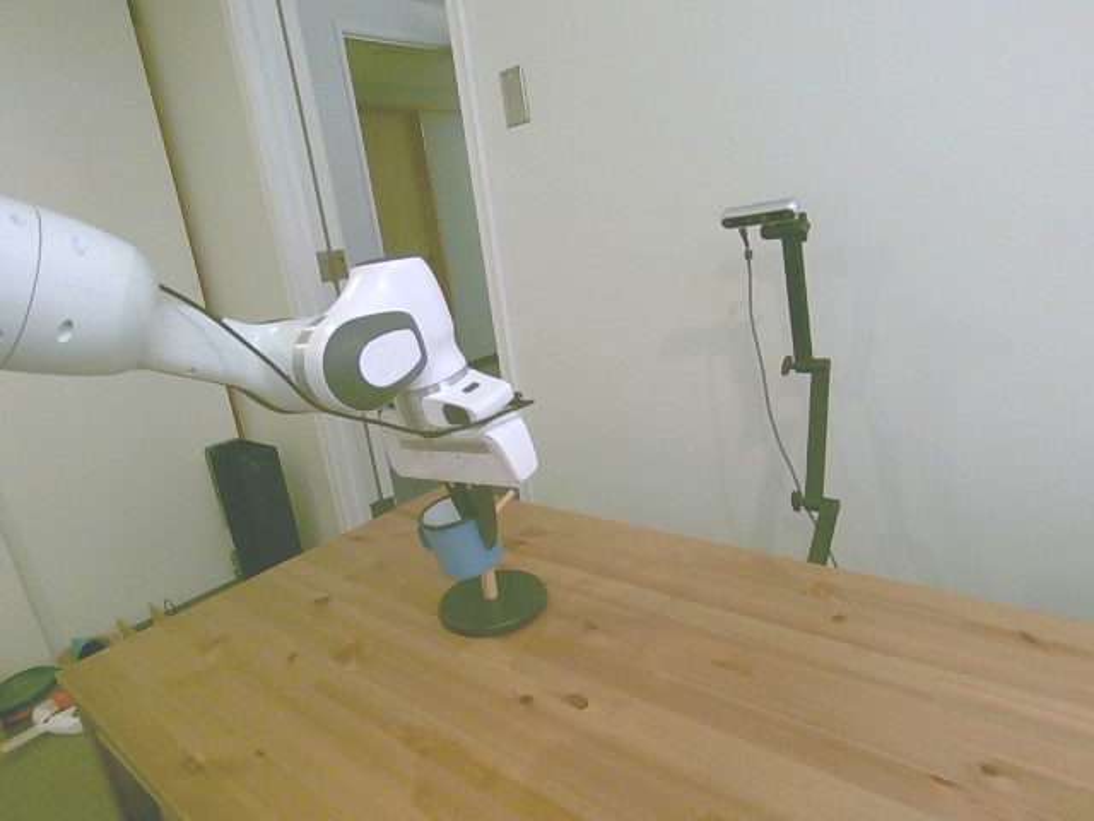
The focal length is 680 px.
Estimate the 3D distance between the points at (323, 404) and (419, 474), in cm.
19.3
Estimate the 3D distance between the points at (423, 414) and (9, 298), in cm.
35.6
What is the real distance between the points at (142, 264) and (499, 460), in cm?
35.6
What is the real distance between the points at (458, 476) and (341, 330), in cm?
22.2
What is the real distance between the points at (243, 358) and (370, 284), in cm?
14.0
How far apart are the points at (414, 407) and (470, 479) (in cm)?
10.4
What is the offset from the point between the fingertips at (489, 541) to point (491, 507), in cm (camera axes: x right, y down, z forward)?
0.4, -4.4, -2.2
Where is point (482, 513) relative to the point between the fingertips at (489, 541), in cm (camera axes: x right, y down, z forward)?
-0.5, -3.8, -3.4
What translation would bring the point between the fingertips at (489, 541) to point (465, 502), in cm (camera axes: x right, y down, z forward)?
-2.5, -5.0, -2.9
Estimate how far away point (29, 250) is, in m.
0.405
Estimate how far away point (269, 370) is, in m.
0.641
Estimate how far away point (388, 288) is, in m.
0.640
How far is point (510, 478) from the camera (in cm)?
69.6
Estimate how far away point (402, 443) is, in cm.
77.9
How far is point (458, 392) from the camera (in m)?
0.690
